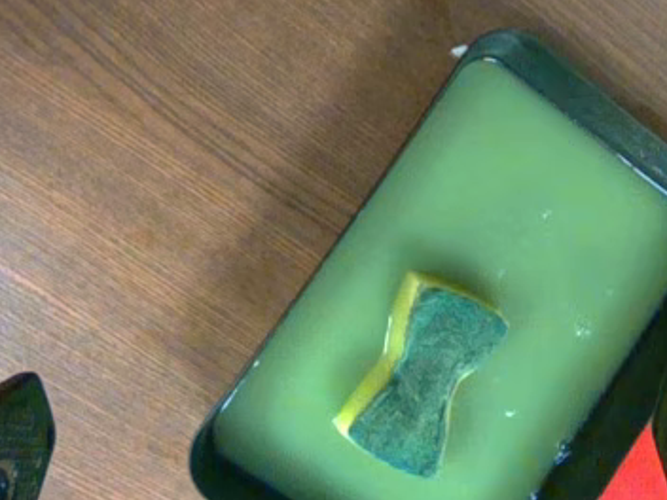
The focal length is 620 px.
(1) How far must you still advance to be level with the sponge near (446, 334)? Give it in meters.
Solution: 0.179
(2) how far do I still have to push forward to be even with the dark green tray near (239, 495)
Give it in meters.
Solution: 0.137
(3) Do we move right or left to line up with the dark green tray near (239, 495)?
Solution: left
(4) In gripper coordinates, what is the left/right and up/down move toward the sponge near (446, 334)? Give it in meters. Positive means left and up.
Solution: (-0.045, -0.134)
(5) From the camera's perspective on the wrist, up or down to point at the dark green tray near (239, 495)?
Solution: down
